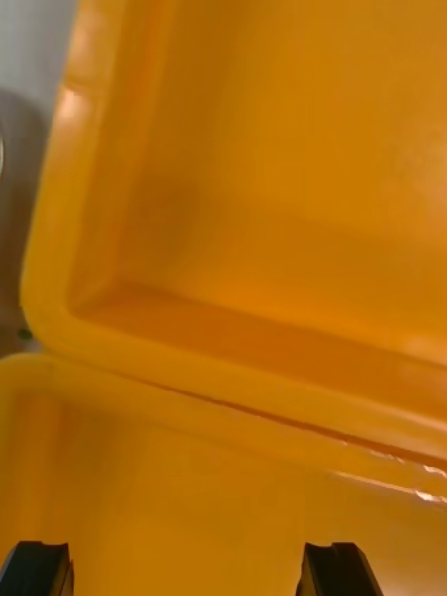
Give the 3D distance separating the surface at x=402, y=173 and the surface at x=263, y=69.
0.076 meters
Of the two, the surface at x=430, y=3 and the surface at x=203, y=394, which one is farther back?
The surface at x=430, y=3
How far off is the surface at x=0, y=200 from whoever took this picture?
0.242 meters
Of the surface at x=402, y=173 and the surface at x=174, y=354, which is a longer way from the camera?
The surface at x=402, y=173
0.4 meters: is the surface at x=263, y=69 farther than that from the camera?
No
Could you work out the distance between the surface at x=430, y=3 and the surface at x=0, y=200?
0.208 meters
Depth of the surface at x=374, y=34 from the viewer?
0.224 meters
